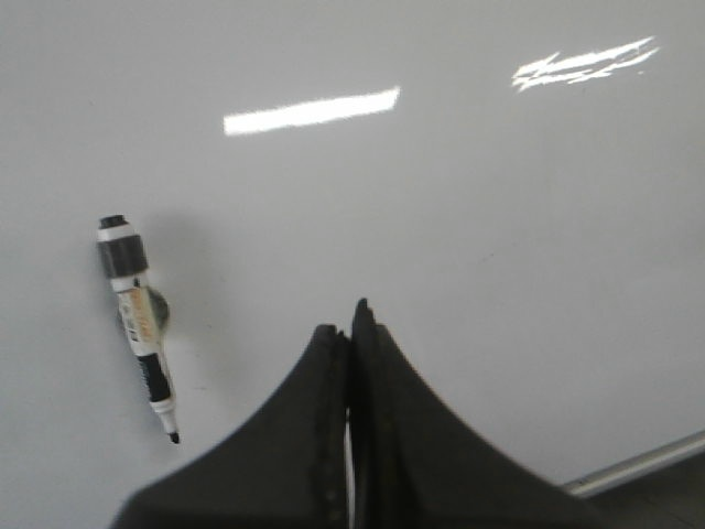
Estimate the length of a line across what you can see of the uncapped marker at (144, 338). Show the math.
True size: about 14.1 cm
Edge pixels: (112, 215), (172, 441)
Size in the image = sqrt((172 - 112)^2 + (441 - 215)^2) = 234 px
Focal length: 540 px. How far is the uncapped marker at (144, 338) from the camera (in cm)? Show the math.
Distance from the camera = focal length * true size / size in the image = 540 * 14.1 / 234 = 32.5 cm
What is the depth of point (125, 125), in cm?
32.8
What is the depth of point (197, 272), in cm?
34.8
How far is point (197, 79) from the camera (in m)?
0.34
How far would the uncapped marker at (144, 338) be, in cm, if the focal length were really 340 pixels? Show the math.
Distance from the camera = focal length * true size / size in the image = 340 * 14.1 / 234 = 20.5 cm
